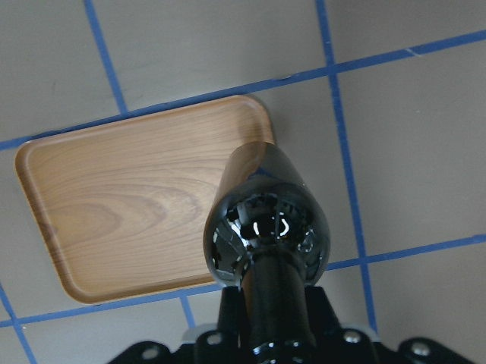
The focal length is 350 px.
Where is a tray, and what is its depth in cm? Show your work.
Pixel: (120, 192)
Edge pixels: (137, 117), (174, 289)
Apparent size = √((174 − 137)² + (289 − 117)²) = 176 px
Real size ≈ 22.9 cm
Depth = focal length × real size ÷ apparent size = 350 × 22.9 ÷ 176 = 45.5 cm
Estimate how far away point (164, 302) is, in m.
0.477
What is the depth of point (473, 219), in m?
0.435
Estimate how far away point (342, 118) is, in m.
0.407
